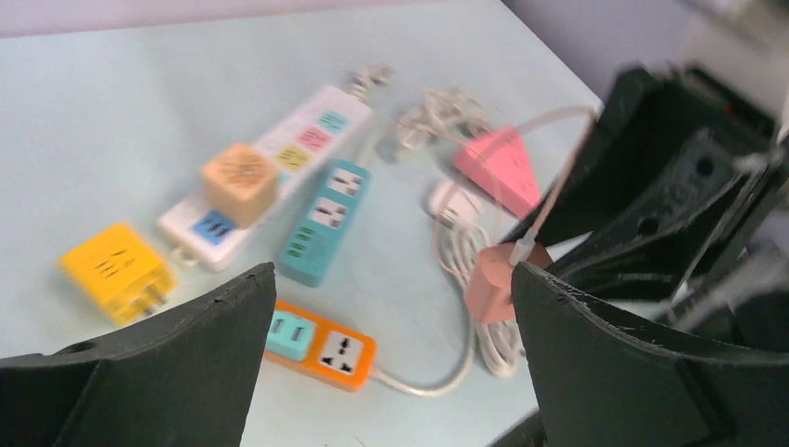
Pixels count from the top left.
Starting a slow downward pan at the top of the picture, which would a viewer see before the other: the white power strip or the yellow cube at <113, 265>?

The white power strip

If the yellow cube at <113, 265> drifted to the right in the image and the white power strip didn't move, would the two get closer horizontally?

Yes

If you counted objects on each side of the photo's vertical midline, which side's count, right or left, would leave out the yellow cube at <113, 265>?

Right

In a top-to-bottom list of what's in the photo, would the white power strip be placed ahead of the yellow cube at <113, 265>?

Yes

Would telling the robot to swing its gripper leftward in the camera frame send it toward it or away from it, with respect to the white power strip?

Toward it

